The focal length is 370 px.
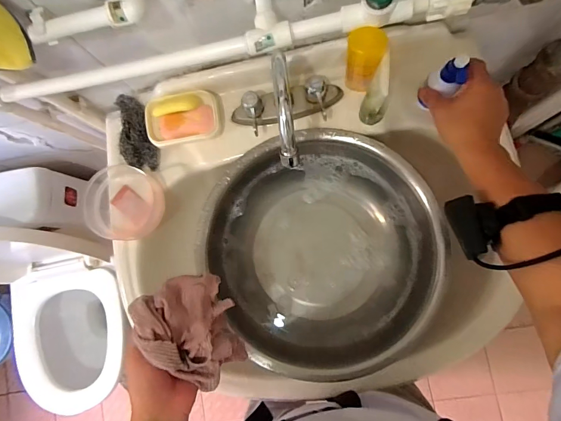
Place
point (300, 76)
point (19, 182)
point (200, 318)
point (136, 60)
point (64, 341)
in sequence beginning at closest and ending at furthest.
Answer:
1. point (200, 318)
2. point (136, 60)
3. point (300, 76)
4. point (19, 182)
5. point (64, 341)

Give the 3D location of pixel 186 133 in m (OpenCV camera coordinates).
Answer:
(-0.153, -0.124, 0.591)

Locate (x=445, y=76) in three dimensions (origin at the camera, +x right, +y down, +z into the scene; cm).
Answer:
(22.5, -18.3, 51.6)

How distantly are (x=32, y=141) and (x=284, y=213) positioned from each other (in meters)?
0.561

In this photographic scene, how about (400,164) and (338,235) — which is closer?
(400,164)

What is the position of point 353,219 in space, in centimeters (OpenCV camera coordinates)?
(12.8, 1.6, 65.4)

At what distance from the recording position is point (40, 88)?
51.3cm

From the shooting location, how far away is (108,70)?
1.729ft

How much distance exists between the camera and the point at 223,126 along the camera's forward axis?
2.057 ft

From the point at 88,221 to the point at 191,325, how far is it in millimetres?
325

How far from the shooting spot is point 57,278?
41.17 inches

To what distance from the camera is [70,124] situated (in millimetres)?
651

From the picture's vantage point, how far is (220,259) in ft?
2.099

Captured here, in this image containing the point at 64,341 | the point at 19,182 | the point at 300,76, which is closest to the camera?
the point at 300,76

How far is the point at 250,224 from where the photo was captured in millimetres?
671

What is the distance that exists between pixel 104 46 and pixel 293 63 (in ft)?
0.916

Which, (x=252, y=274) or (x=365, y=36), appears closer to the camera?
(x=365, y=36)

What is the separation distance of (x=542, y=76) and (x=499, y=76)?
13.2 cm

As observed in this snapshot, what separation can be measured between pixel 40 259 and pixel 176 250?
2.091 ft

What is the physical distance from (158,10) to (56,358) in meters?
1.120

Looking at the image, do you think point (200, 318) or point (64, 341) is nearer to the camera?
point (200, 318)

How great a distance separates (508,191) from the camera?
1.398 ft

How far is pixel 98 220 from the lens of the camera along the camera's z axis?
24.41 inches
